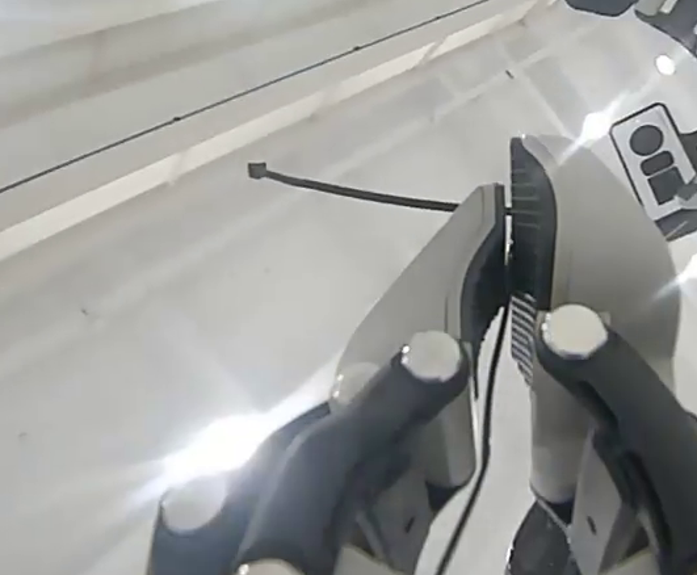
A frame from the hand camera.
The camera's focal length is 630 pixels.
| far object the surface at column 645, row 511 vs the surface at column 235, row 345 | the surface at column 235, row 345 |
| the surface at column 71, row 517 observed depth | 3.98 m |
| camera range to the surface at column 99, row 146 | 4.04 m |
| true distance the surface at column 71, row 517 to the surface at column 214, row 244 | 1.74 m |
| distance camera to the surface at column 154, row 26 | 4.06 m |
